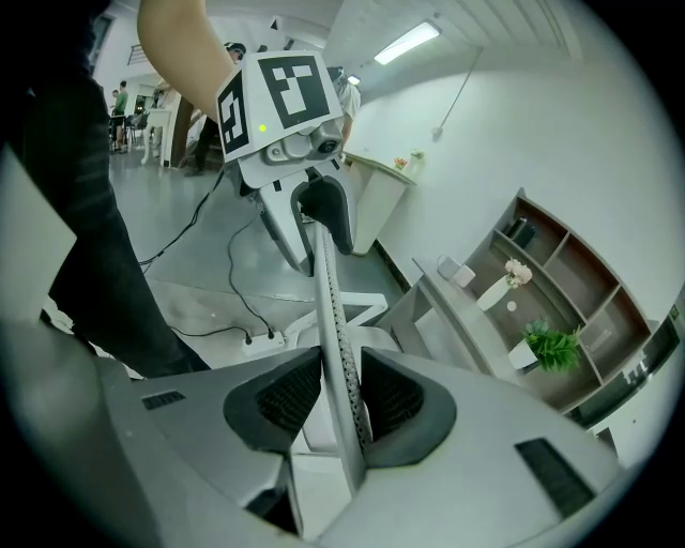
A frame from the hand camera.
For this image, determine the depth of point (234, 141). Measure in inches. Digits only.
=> 3.7
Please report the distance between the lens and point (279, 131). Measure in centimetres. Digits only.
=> 9.2
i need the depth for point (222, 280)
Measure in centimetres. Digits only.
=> 69.9
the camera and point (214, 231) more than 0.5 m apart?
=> yes
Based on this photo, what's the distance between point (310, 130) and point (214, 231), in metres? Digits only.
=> 1.178
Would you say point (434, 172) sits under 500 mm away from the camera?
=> no
